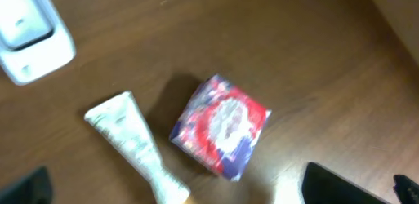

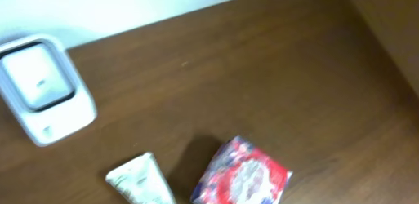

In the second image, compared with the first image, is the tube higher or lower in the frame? lower
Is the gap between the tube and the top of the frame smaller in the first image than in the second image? yes
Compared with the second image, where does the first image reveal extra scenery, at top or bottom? bottom
